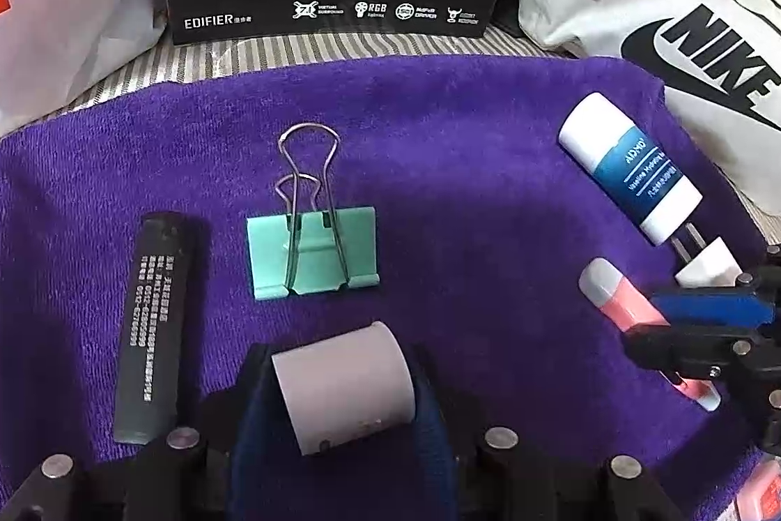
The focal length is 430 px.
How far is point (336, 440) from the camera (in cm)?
9.8
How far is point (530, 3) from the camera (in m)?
0.248
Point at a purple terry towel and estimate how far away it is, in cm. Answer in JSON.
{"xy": [453, 155], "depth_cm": 18.2}
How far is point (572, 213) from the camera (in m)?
0.173
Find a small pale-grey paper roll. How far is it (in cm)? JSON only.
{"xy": [345, 393], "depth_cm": 9.8}
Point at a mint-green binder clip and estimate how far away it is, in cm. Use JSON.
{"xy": [313, 253], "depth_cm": 13.5}
